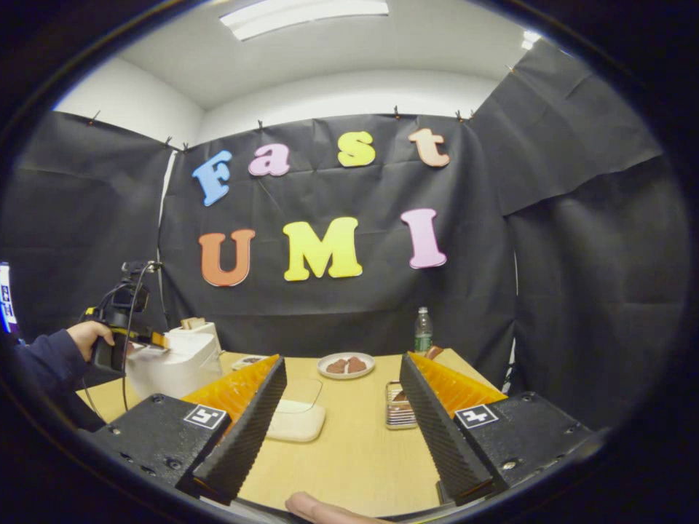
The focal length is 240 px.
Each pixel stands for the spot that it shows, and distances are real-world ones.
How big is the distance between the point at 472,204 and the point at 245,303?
123.7 cm

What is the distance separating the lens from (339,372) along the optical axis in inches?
27.54

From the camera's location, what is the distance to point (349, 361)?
792 millimetres

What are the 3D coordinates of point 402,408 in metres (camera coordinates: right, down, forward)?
(0.111, 0.337, 0.378)

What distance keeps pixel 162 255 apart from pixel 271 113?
1.30 meters

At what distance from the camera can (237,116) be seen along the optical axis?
128.9 centimetres

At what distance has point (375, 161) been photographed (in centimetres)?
112.1

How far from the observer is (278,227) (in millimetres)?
1076

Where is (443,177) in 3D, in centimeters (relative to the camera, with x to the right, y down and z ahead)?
(48.5, -49.3, 106.4)

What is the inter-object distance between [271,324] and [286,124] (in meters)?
1.31

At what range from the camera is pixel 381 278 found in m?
1.01

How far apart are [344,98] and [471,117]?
0.88m

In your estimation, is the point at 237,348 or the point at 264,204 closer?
the point at 237,348

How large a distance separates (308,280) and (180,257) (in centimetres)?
68.7

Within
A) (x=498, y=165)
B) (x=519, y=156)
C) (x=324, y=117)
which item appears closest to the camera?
(x=519, y=156)

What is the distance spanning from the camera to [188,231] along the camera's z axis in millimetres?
998

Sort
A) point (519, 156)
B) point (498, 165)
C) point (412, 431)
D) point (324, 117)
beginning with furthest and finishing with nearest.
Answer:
point (324, 117) > point (498, 165) > point (519, 156) > point (412, 431)

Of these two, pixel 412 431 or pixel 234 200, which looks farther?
pixel 234 200

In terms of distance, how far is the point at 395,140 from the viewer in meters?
1.14

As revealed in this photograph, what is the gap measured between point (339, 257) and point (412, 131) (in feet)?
3.17

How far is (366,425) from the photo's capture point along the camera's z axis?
0.40 meters

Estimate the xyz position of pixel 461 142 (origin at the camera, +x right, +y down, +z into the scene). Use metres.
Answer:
(0.666, -0.800, 1.082)
